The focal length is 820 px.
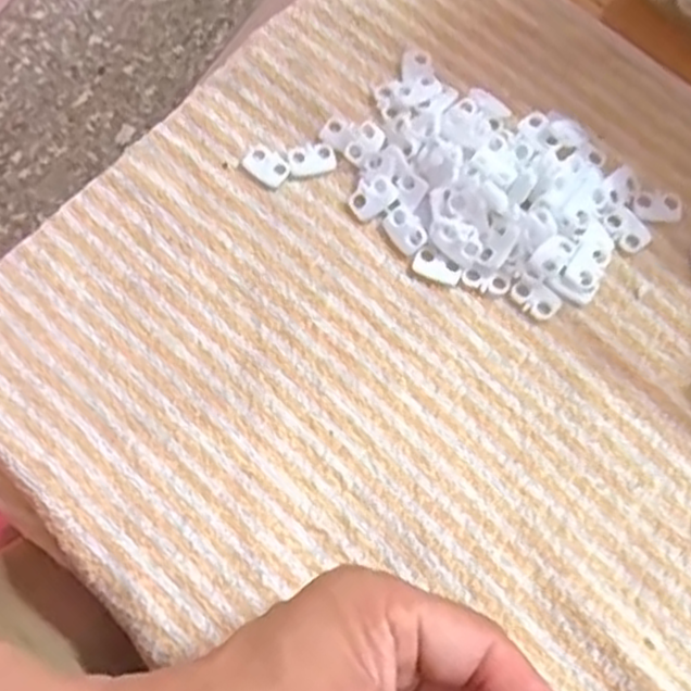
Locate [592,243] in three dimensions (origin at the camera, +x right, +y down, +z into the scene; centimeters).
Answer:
(9.3, -3.8, 31.0)

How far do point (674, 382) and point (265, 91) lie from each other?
0.641ft

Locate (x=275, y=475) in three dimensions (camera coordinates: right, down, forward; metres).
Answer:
(-0.025, 0.046, 0.292)

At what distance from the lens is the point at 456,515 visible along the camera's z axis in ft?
0.944

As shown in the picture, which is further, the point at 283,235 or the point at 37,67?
the point at 37,67

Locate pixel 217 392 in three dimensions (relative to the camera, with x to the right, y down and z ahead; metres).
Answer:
(-0.047, 0.017, 0.301)

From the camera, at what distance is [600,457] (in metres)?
0.293

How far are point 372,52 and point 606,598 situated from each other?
0.229 m

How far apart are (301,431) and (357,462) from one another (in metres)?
0.023

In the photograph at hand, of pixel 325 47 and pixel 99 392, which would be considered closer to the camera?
pixel 99 392

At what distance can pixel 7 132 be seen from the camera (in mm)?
909

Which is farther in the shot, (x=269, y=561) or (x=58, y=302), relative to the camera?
(x=58, y=302)

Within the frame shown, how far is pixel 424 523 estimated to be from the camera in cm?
28.6

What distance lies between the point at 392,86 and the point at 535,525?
0.180m

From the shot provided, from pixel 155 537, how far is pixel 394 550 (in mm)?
83

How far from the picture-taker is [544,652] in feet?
0.898

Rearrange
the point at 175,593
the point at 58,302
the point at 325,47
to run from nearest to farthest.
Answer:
1. the point at 175,593
2. the point at 58,302
3. the point at 325,47

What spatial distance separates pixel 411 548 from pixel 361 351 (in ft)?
0.240

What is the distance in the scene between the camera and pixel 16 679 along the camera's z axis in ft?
0.687

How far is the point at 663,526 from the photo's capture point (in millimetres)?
285

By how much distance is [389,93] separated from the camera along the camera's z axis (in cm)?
33.4

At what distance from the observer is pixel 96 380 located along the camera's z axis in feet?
0.995

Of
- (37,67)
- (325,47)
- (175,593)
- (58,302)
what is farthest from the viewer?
(37,67)
